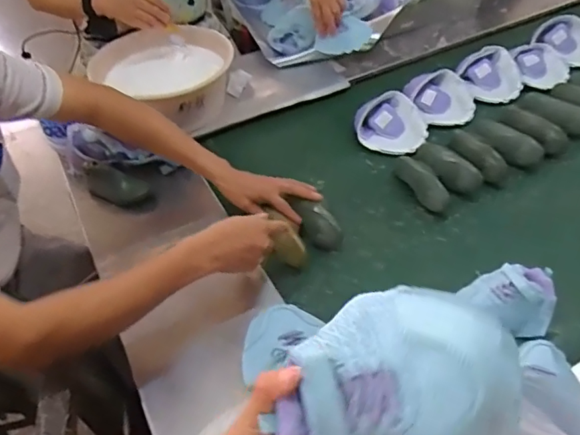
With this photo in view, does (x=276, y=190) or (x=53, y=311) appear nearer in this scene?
(x=53, y=311)

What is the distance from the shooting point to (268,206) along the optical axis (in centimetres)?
93.2

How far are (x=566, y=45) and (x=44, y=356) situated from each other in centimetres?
134.4

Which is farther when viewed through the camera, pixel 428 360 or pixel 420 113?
pixel 420 113

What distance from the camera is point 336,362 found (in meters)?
0.33

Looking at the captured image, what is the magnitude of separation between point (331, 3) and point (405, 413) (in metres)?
1.09

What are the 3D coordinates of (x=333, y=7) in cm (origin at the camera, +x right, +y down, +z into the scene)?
(10.2, -49.8, 121.2)

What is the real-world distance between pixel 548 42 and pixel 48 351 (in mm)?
1312

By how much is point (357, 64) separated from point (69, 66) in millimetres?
738

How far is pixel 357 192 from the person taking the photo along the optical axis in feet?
3.34

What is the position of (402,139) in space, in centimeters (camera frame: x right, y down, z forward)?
(23.8, -16.6, 108.5)

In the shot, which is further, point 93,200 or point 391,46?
point 391,46

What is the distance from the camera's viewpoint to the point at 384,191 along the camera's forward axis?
1.01 meters

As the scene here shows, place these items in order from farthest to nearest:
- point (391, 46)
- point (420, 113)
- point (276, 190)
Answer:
point (391, 46)
point (420, 113)
point (276, 190)

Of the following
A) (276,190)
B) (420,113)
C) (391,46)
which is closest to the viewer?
(276,190)

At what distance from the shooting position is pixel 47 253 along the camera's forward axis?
958 mm

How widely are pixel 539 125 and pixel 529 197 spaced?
0.15 meters

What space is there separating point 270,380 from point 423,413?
10.0 centimetres

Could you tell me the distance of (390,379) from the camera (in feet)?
1.05

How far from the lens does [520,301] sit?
0.74m

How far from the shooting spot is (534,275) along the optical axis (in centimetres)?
76.0

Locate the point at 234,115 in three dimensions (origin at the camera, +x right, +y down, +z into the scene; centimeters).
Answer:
(-13.0, -23.9, 119.2)

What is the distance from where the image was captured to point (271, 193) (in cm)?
89.5
